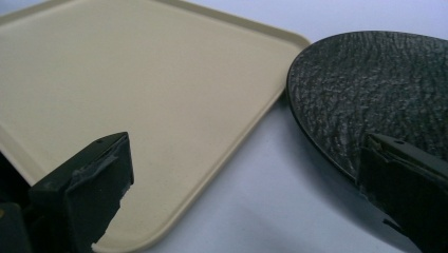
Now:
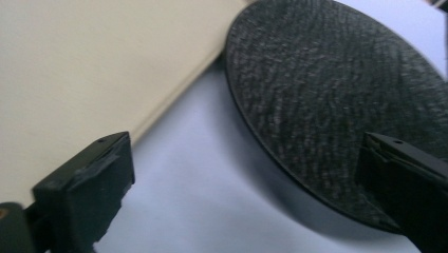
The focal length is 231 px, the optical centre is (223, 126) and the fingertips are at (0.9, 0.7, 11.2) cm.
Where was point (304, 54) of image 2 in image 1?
[364, 82]
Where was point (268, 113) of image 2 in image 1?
[334, 135]
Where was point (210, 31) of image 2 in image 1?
[272, 76]
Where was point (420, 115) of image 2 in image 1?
out of view
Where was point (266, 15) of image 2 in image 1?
[320, 55]
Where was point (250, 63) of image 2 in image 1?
[311, 96]
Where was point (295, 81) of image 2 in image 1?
[358, 107]
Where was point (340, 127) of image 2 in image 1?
[418, 145]
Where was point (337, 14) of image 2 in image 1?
[393, 41]
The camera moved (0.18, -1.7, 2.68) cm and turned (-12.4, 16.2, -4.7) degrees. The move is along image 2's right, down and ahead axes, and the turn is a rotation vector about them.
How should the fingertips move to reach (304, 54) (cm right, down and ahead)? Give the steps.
Match in image 1: (364, 82)
Lens distortion: small
Corrected for the turn = (364, 82) rotated by (12.4, -16.2, 4.7) degrees = (296, 45)
Disparity in y = 45 - 54 = -9 px, too small to triangulate
Estimated depth ≈ 19.6 cm
Right of the camera ≈ 7.0 cm
Down from the camera ≈ -6.2 cm
Offset = (right, down, depth) - fingertips = (7.0, -6.2, 19.6) - (0.9, 0.7, 11.2) = (6.1, -6.9, 8.4) cm
If I closed now, would that point be between the fingertips? no
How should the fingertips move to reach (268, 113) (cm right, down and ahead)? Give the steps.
Match in image 1: (334, 135)
Lens distortion: small
Corrected for the turn = (334, 135) rotated by (12.4, -16.2, 4.7) degrees = (263, 92)
Disparity in y = 92 - 113 = -21 px
Pixels from centre = 92 - 126 = -34 px
Depth = (focal length * move down - pixels from centre * move ahead) / disparity = (231 * (-1.7) - (-34) * 2.68) / (-21) = (-392.7 - (-91.12)) / (-21) = -301.58 / (-21) = 14.4 cm
Right of the camera = (x - centre x) * depth / focal length = (268 - 223) * 14.4 / 231 = 2.8 cm
Down from the camera = (y - centre y) * depth / focal length = (113 - 126) * 14.4 / 231 = -0.8 cm
Offset = (right, down, depth) - fingertips = (2.8, -0.8, 14.4) - (0.9, 0.7, 11.2) = (1.9, -1.5, 3.2) cm
If I closed now, would that point be between the fingertips? no
